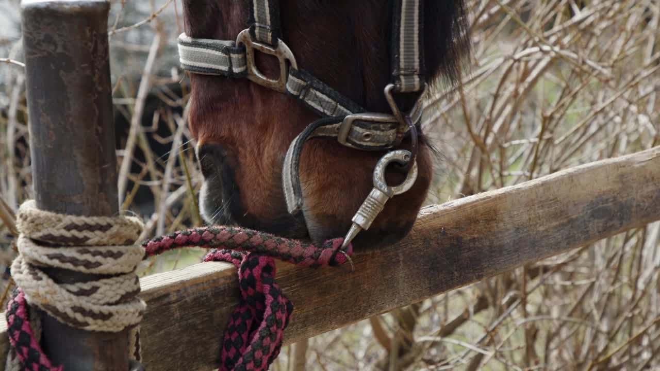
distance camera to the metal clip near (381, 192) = 114.0 cm
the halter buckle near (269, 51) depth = 118.3 cm
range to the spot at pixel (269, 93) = 121.1 cm
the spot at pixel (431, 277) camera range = 135.9 cm
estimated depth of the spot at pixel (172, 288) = 106.5 cm
